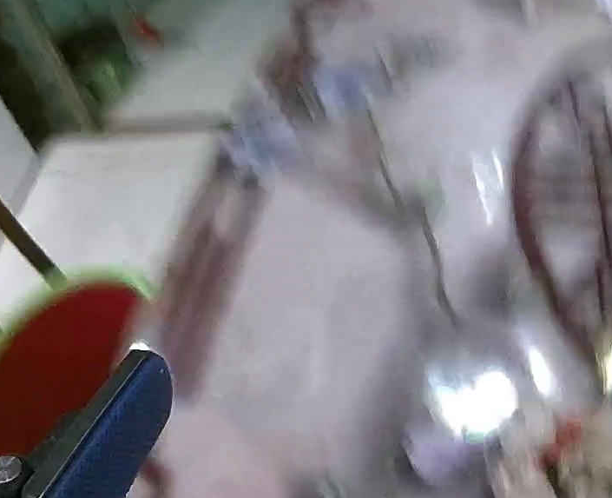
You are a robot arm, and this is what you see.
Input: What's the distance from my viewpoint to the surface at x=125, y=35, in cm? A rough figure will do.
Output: Approximately 195 centimetres
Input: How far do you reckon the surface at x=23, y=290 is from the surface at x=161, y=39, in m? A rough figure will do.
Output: Approximately 1.18 metres
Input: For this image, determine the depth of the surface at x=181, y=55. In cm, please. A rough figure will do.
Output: Approximately 198 centimetres
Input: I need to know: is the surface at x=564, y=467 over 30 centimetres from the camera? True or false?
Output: False
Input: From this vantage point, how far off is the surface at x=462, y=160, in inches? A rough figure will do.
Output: Approximately 14 inches
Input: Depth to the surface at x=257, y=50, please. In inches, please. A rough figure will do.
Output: Approximately 74 inches
